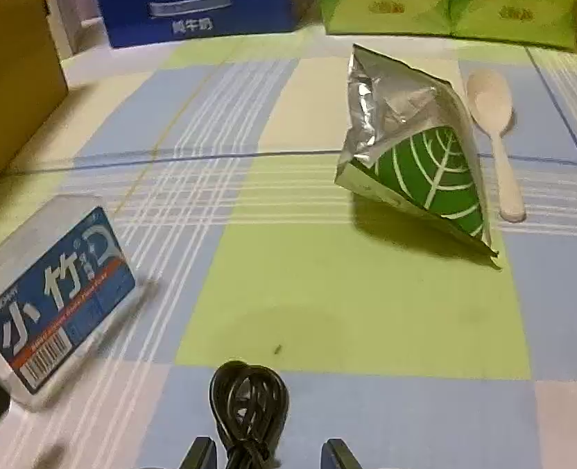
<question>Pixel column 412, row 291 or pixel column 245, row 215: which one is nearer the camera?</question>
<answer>In this photo, of pixel column 412, row 291 and pixel column 245, row 215, the one closer to the camera is pixel column 412, row 291.</answer>
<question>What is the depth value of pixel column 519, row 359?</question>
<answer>From the viewpoint of this photo, pixel column 519, row 359 is 192 mm away.</answer>
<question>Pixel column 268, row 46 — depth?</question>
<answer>The estimated depth of pixel column 268, row 46 from the camera is 508 mm.</answer>
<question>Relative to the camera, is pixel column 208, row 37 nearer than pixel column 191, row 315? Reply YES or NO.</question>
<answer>NO.</answer>
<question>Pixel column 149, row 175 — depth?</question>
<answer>In camera coordinates, pixel column 149, row 175 has a depth of 335 mm.</answer>
